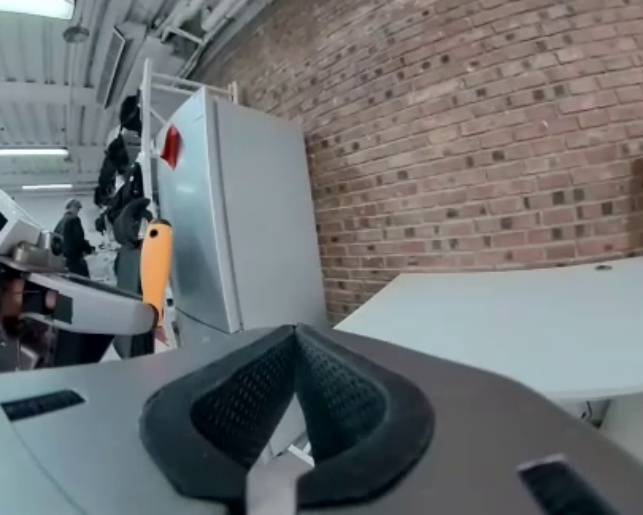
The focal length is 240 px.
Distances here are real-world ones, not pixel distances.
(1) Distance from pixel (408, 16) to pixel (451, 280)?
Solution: 1097 millimeters
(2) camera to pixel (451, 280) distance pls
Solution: 834 millimeters
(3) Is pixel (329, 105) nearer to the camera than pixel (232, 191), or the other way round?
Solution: Pixel (232, 191)
